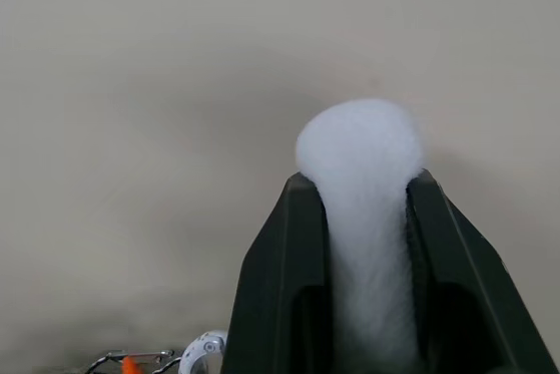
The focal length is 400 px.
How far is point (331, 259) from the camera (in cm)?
6.7
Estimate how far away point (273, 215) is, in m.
0.07
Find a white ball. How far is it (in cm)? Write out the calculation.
Location: (360, 136)
Edges: (359, 99), (359, 358)
Span in the image = 358 - 99 = 259 px
Physical span ≈ 5.1 cm
Depth = focal length * physical span / span in the image = 400 * 5.1 / 259 = 7.9 cm
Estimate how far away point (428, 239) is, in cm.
6.2
